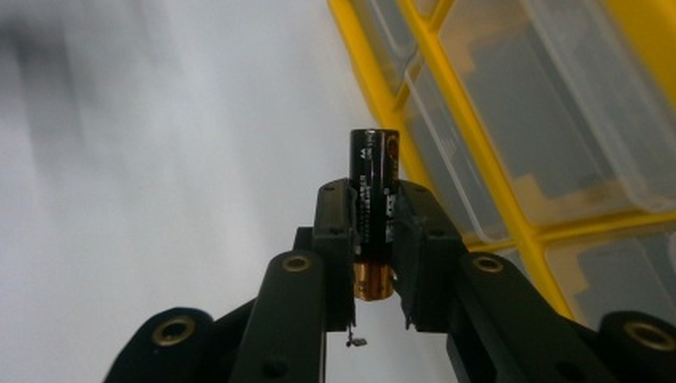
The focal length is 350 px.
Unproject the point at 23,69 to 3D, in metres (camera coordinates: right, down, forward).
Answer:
(-0.272, -0.105, 0.299)

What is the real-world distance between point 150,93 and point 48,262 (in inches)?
6.15

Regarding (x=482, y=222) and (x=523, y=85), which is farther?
(x=482, y=222)

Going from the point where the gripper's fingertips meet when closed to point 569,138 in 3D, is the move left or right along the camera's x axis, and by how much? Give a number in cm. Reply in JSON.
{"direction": "right", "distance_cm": 7.6}

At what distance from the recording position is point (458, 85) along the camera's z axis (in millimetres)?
184

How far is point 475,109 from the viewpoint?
176mm

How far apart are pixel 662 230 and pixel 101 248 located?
329 millimetres

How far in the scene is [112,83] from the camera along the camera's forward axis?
0.30 metres

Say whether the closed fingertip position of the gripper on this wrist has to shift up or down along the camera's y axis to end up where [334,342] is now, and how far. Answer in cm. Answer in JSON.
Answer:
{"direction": "down", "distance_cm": 10.8}

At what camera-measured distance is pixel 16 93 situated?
29.3 cm

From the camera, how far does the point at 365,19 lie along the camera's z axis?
0.924 ft

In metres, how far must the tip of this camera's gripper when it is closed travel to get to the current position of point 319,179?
0.18

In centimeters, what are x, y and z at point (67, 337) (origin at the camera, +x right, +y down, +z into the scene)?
(-19.7, 10.7, 25.1)

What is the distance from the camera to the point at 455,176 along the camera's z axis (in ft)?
0.65

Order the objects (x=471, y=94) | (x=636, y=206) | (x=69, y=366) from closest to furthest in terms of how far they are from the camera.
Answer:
(x=636, y=206)
(x=471, y=94)
(x=69, y=366)

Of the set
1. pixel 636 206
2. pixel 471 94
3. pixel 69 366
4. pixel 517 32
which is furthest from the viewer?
pixel 69 366

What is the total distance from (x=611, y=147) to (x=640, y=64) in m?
0.02

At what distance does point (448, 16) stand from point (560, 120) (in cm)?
7.9

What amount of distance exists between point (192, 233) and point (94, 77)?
0.17 metres

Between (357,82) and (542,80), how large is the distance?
20.3cm

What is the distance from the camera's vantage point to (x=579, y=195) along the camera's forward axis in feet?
0.43

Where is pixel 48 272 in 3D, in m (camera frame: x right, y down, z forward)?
(-0.220, 0.062, 0.261)

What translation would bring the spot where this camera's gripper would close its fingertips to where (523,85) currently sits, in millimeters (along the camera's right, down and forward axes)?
(66, -49, 27)

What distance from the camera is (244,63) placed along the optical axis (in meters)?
0.31

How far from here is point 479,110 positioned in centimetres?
17.4

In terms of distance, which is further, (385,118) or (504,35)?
(385,118)

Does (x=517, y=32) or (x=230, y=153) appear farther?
(x=230, y=153)
